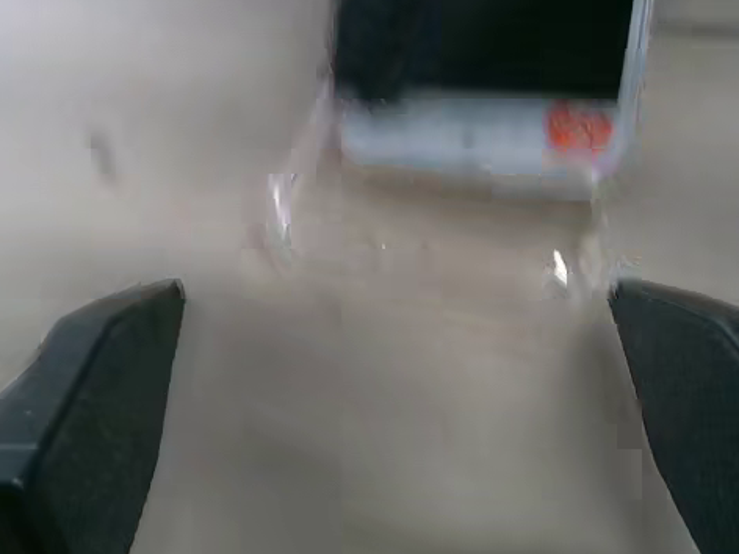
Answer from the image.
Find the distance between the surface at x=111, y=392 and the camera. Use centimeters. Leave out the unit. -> 6.9
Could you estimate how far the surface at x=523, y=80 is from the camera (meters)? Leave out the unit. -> 0.119
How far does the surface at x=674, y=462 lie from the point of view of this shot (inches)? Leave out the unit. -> 3.2
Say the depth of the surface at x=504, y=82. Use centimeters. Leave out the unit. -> 11.9
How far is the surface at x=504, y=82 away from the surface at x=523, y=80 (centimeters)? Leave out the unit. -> 0.3
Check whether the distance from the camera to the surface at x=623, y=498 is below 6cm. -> No.
